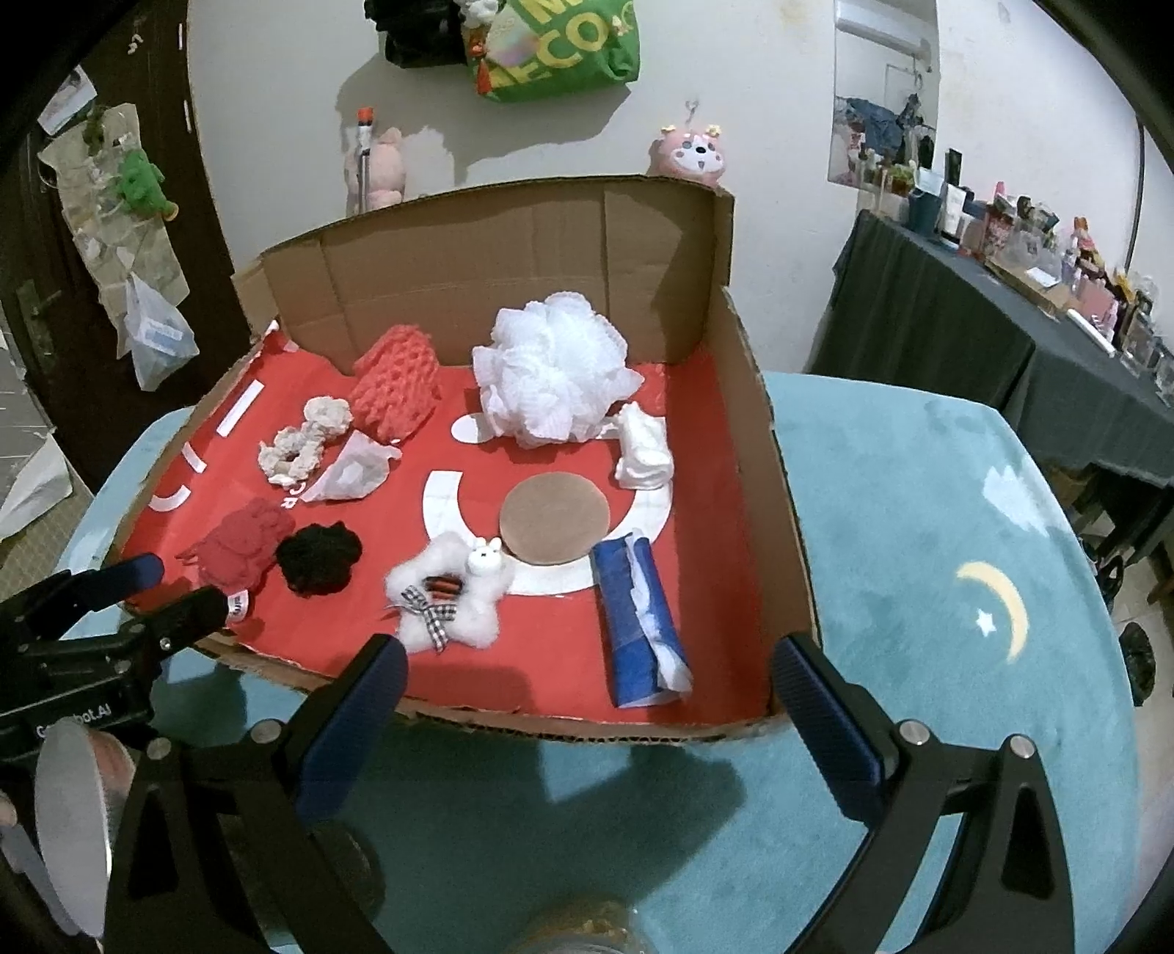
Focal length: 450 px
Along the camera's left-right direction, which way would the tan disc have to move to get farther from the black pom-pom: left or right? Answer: Right
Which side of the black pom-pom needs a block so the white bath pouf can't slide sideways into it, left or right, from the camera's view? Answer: Right
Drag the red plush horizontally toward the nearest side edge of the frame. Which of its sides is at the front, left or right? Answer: Left
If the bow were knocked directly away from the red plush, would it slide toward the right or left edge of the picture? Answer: Right
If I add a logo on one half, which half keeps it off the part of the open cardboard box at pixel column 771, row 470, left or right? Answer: Left
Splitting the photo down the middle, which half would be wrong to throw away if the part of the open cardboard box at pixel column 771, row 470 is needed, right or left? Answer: Right
